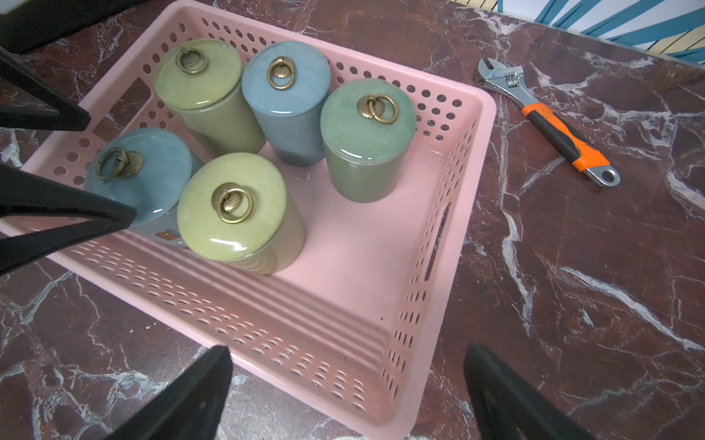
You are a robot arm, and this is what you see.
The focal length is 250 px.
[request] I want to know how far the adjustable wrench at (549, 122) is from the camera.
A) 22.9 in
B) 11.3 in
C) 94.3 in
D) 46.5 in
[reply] B
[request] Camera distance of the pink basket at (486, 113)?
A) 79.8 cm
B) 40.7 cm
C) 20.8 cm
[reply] C
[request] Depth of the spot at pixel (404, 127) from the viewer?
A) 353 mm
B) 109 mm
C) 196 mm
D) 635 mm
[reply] C
